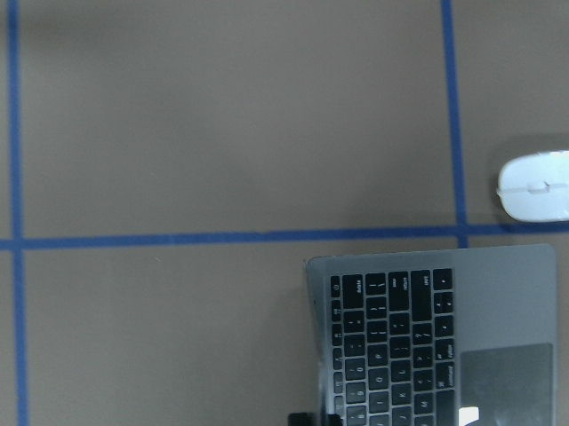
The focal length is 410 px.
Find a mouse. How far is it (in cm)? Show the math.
Location: (532, 191)
Endpoints: (532, 154), (532, 221)
Span in the image = 221 − 154 = 67 px
True span ≈ 5.9 cm
Distance from the camera = focal length × true span / span in the image = 410 × 5.9 / 67 = 36.1 cm
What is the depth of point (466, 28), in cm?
38.3
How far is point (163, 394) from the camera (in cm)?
36.4
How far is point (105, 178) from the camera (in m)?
0.37
